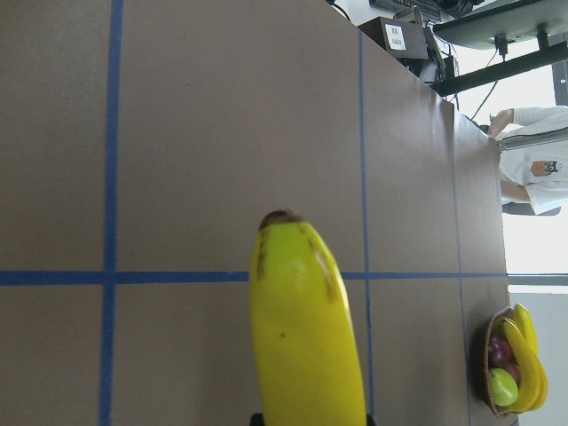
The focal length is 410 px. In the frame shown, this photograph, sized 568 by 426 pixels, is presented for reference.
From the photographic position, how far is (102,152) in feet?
1.073

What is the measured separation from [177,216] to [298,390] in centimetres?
26.1

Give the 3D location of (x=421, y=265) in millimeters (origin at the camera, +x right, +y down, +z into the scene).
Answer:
(251, 94, 755)

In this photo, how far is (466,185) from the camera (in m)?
0.986

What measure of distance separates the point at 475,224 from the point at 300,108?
0.679 meters

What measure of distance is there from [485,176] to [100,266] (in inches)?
41.33

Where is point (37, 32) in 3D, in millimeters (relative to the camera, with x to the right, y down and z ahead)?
(-179, -133, 298)

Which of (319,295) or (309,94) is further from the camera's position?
(309,94)

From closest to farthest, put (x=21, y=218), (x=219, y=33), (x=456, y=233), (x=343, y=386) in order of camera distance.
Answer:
(x=343, y=386)
(x=21, y=218)
(x=219, y=33)
(x=456, y=233)

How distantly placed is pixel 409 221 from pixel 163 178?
0.499m

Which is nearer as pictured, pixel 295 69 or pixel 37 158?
pixel 37 158

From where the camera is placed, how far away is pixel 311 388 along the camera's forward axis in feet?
0.463

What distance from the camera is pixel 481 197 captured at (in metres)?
1.068

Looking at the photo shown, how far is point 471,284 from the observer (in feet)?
3.122

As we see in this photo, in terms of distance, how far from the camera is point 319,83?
564mm

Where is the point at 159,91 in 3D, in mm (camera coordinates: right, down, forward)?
(-112, -111, 371)

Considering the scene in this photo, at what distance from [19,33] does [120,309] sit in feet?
0.703

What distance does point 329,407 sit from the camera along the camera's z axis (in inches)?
5.72

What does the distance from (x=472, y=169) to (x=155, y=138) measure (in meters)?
0.890

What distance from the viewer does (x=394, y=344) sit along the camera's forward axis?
654 millimetres

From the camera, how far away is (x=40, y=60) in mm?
298

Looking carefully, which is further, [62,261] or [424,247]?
[424,247]

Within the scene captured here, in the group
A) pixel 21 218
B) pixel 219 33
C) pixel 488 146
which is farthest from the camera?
pixel 488 146
